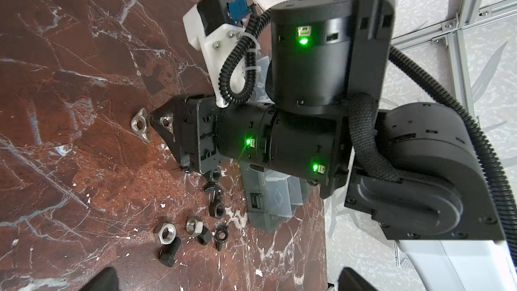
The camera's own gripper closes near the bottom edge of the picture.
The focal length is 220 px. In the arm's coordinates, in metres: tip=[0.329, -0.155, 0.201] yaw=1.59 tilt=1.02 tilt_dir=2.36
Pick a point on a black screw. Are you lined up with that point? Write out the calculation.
Black screw: at (166, 257)
Going straight down, the gripper lands at: (82, 234)
Offset right in the image ≈ 0.086 m
Offset up in the image ≈ -0.035 m
Image right, in the arm's axes = (cos(yaw), sin(yaw)) = (cos(1.59), sin(1.59)) = (-0.019, 1.000)
Image up, in the arm's axes = (-sin(yaw), cos(yaw)) = (-1.000, -0.019)
Move = offset right * image right + offset up * image up = 0.086 * (-0.019, 1.000) + (-0.035) * (-1.000, -0.019) = (0.033, 0.087) m
Goal = tip + move = (0.329, -0.155) + (0.033, 0.087) = (0.362, -0.068) m
Distance to move = sqrt(0.033^2 + 0.087^2) = 0.093 m
Lined up (within 0.02 m)? 0.093 >= 0.02, so no
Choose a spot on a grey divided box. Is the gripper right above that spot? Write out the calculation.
Grey divided box: at (275, 193)
Going straight down, the gripper lands at: (82, 234)
Offset right in the image ≈ 0.322 m
Offset up in the image ≈ 0.039 m
Image right, in the arm's axes = (cos(yaw), sin(yaw)) = (cos(1.59), sin(1.59)) = (-0.019, 1.000)
Image up, in the arm's axes = (-sin(yaw), cos(yaw)) = (-1.000, -0.019)
Move = offset right * image right + offset up * image up = 0.322 * (-0.019, 1.000) + 0.039 * (-1.000, -0.019) = (-0.045, 0.321) m
Goal = tip + move = (0.329, -0.155) + (-0.045, 0.321) = (0.284, 0.166) m
Distance to move = sqrt((-0.045)^2 + 0.321^2) = 0.324 m
Lined up (within 0.02 m)? 0.324 >= 0.02, so no
